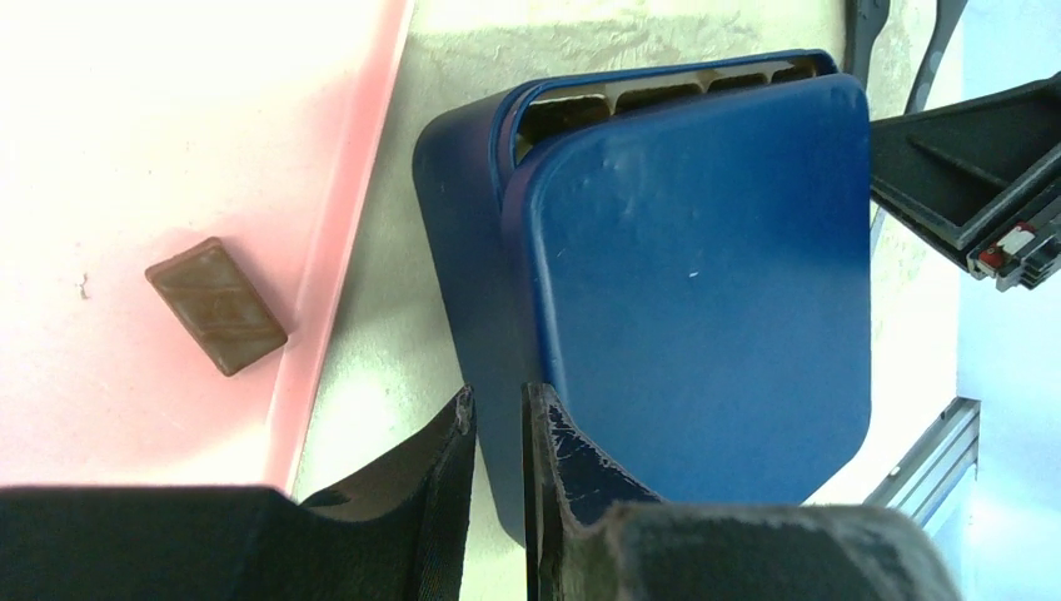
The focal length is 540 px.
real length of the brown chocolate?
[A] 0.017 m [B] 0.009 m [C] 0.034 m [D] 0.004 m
C
